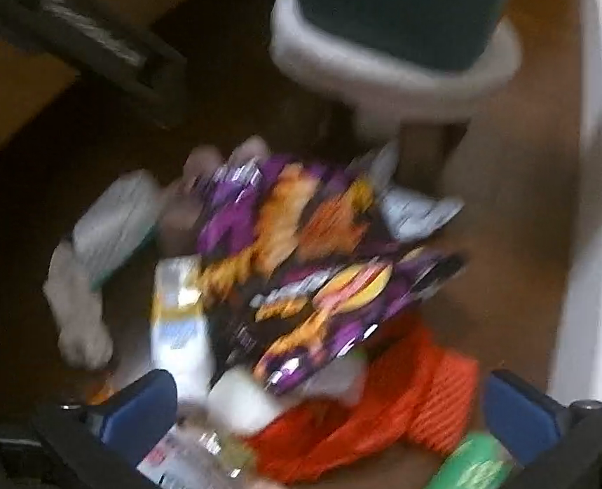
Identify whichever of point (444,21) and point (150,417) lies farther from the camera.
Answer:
Point (444,21).
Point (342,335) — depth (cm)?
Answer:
About 33.8 centimeters.
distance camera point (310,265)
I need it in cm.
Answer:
About 44.3 centimeters.
